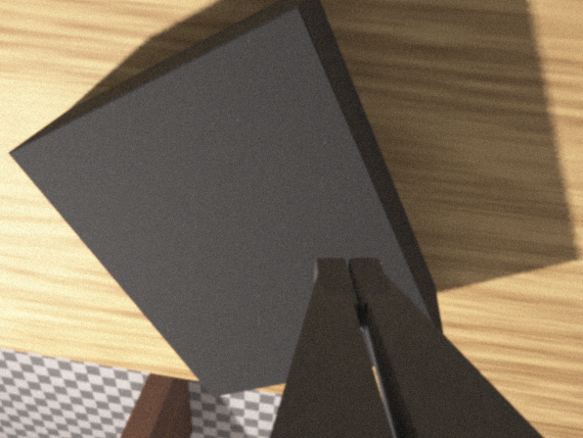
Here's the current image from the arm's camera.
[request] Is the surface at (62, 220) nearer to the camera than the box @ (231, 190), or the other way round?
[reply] The box @ (231, 190).
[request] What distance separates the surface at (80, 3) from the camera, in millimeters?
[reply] 258 mm.
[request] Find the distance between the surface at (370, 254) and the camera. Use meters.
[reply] 0.251 m.
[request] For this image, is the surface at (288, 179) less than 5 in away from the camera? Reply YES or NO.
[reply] NO.
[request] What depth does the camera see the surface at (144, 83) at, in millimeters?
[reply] 215 mm.
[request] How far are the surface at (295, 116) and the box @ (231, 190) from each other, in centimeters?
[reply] 5.3 cm.
